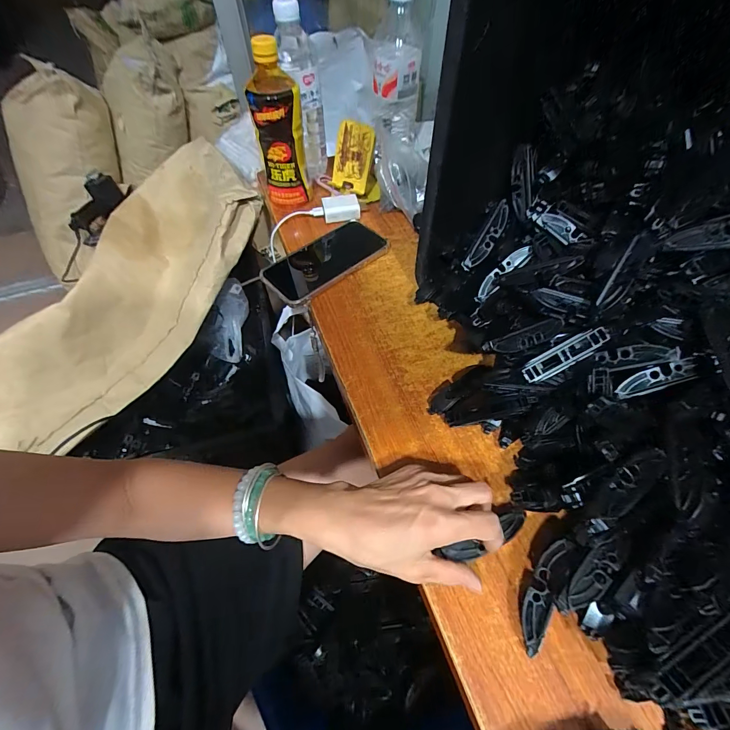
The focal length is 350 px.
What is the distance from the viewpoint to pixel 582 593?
0.224 m

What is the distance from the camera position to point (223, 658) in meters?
0.365

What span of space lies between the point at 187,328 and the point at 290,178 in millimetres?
365

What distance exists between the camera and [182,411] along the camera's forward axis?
2.496 ft

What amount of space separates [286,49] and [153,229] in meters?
0.419

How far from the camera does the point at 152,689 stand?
0.907 ft

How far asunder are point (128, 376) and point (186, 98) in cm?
97.7

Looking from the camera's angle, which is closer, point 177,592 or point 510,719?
point 510,719

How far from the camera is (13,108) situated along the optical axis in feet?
3.294

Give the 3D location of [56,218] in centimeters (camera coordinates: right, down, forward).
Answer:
(-99.1, -47.0, 112.8)

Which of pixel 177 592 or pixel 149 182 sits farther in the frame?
pixel 149 182

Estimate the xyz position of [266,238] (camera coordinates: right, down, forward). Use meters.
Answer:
(-0.212, -0.271, 0.751)

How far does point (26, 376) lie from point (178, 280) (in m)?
0.308

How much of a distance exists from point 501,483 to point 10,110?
157.0cm

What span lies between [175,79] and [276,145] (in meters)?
1.031

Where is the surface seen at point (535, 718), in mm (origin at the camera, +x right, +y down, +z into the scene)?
(110, 229, 227)

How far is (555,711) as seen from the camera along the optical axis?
0.750 feet

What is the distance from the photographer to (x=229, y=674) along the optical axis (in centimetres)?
36.1

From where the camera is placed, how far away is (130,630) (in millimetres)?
287

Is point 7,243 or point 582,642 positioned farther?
point 7,243

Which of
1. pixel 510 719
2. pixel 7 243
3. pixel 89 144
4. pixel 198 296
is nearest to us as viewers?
pixel 510 719

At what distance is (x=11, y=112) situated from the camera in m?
1.001

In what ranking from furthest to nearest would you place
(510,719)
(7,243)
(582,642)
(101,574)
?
(7,243) > (101,574) > (582,642) > (510,719)
